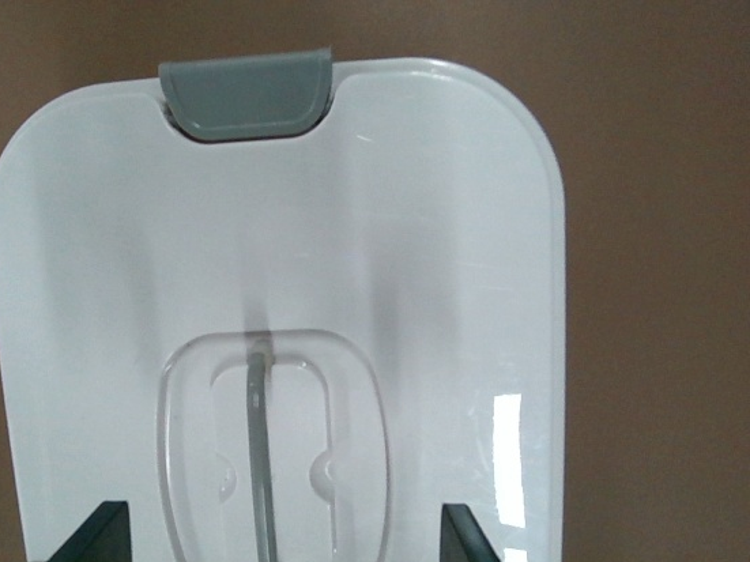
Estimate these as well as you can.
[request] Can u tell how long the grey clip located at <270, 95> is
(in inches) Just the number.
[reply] 2.3
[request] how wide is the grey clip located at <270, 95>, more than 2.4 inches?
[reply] No
